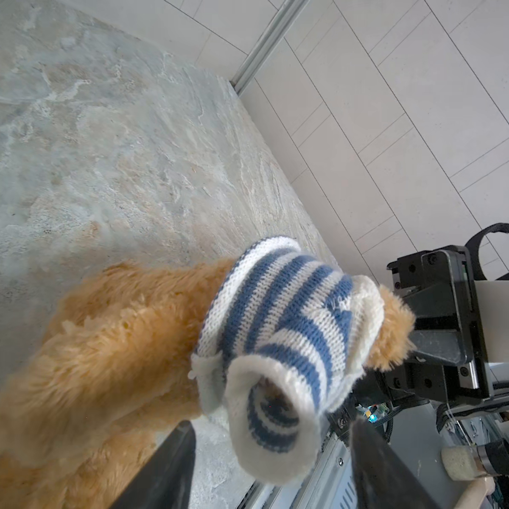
the teddy bear lateral position vs fingertips: 2.2 inches to the left
TCP to the teddy bear along tool axis: 1.4 inches
